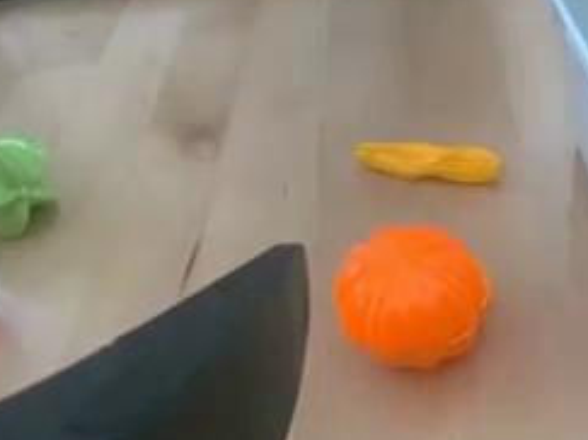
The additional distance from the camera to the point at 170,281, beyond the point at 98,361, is 10 in.
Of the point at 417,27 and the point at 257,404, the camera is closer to the point at 257,404.
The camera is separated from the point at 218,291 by 4 in.
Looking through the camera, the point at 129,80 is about 19 in away.
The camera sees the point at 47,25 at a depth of 22 in.
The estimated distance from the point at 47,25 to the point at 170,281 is 11 in.
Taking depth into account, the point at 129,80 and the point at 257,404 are 16 in apart.
